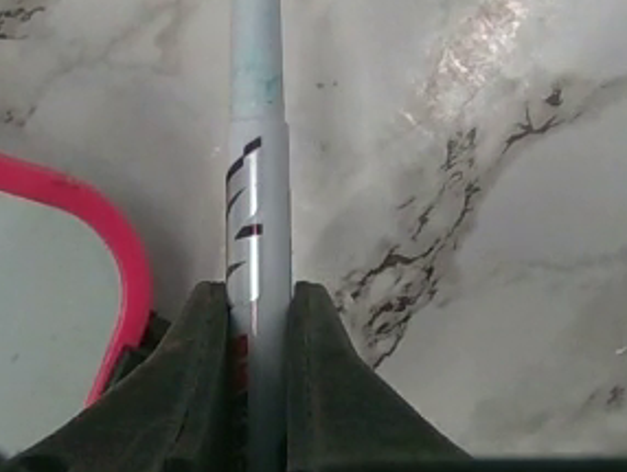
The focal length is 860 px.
In the comparison between the spot at <253, 238> and the spot at <391, 446>, the closer to the camera is the spot at <391, 446>.
Depth comparison of the spot at <619, 295> and the spot at <121, 400>: the farther is the spot at <619, 295>.
The spot at <527, 242> appears at a camera distance of 17.7 cm.
The z-distance from the camera to the spot at <354, 25> is 18.1 cm.
Looking through the camera, the spot at <259, 130> is about 13.3 cm away.
The spot at <121, 400> lies at a distance from the spot at <354, 25> of about 10.8 cm.
The spot at <527, 242> lies at a distance from the spot at <259, 130> of about 7.1 cm.
